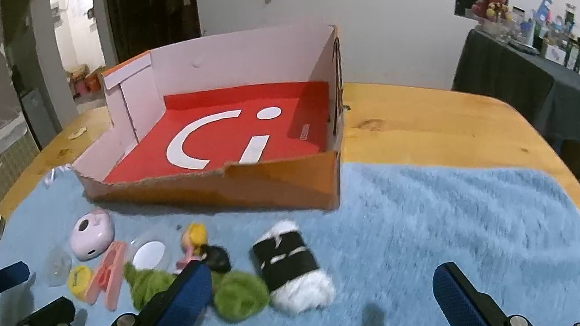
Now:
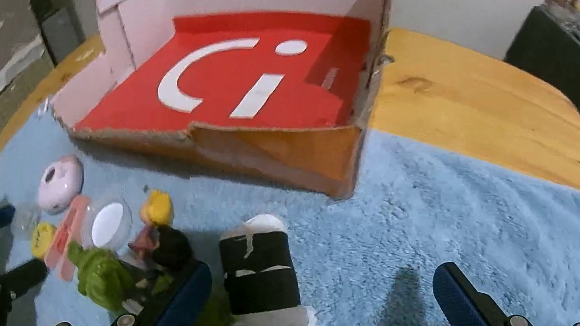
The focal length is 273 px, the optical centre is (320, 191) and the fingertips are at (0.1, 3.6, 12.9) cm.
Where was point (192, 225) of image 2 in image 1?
[226, 242]
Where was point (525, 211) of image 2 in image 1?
[472, 191]
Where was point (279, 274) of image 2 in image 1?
[301, 255]
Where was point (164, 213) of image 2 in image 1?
[202, 237]
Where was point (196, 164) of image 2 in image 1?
[218, 204]
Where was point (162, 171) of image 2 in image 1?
[191, 212]
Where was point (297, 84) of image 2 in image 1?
[281, 139]
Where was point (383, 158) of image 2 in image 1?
[356, 179]
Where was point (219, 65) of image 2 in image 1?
[214, 133]
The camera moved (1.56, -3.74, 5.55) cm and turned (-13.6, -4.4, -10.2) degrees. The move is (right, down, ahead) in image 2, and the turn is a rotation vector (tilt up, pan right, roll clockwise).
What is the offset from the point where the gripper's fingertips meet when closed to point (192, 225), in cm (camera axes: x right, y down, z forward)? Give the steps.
Match in image 1: (226, 242)
Lens distortion: small
With the camera's turn undone = (226, 242) rotated by (13.6, 4.4, 10.2) degrees = (248, 161)
Disparity in y = 161 − 225 = -64 px
Pixels from centre = 161 − 191 = -30 px
Depth = (focal length × move down − pixels from centre × move ahead) / disparity = (273 × (-3.74) − (-30) × 5.55) / (-64) = (-1021.02 − (-166.5)) / (-64) = -854.52 / (-64) = 13.4 cm
Right of the camera ≈ -6.9 cm
Down from the camera ≈ 1.8 cm
From the fingertips = (right, down, depth) − fingertips = (-6.9, 1.8, 13.4) − (0.1, 3.6, 12.9) = (-7.0, -1.8, 0.5) cm
Between the fingers? no
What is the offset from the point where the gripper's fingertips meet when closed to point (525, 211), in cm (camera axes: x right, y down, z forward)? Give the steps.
Match in image 1: (472, 191)
Lens distortion: large, but it mostly cancels out here
With the camera's turn undone = (472, 191) rotated by (13.6, 4.4, 10.2) degrees = (507, 155)
Disparity in y = 155 − 211 = -56 px
Pixels from centre = 155 − 191 = -36 px
Depth = (focal length × move down − pixels from centre × move ahead) / disparity = (273 × (-3.74) − (-36) × 5.55) / (-56) = (-1021.02 − (-199.8)) / (-56) = -821.22 / (-56) = 14.7 cm
Right of the camera ≈ 14.0 cm
Down from the camera ≈ 1.3 cm
From the fingertips = (right, down, depth) − fingertips = (14.0, 1.3, 14.7) − (0.1, 3.6, 12.9) = (13.9, -2.3, 1.8) cm
Between the fingers? no
